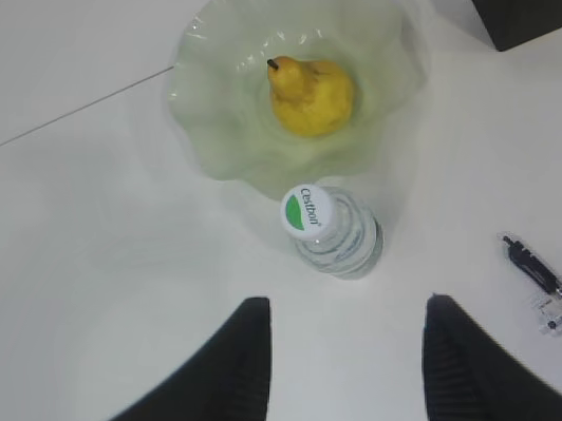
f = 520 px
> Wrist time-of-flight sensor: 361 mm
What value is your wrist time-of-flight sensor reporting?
361 mm
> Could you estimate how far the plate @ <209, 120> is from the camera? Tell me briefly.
476 mm or so.
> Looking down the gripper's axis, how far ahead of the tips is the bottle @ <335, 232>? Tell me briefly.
About 174 mm.
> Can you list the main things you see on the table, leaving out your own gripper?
A yellow pear-shaped fruit in a pale green bowl, a capped bottle, a small black and silver item, and a black object in the corner
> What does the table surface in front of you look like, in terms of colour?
Plain white
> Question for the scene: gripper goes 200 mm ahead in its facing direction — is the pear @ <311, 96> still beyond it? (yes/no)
yes
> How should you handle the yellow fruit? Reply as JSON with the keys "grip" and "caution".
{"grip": "close gently around the widest part of the fruit", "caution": "avoid squeezing hard or knocking the bowl's rim"}
